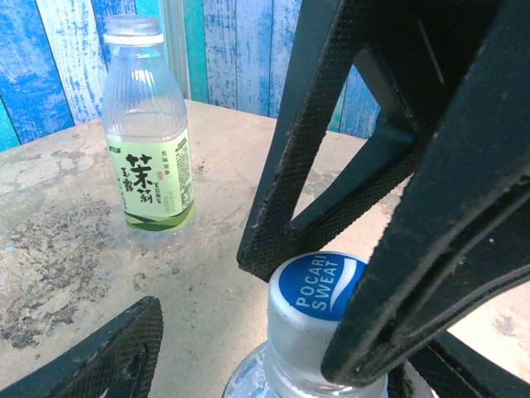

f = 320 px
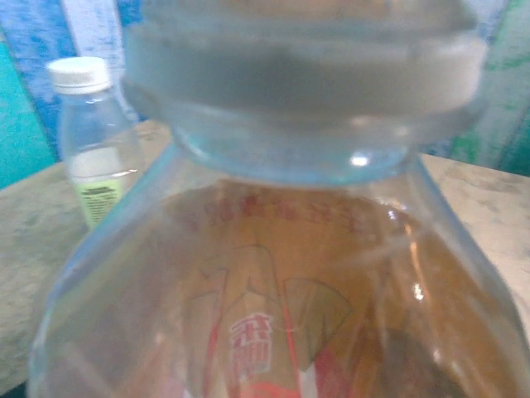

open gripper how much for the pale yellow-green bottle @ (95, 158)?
~5.6 centimetres
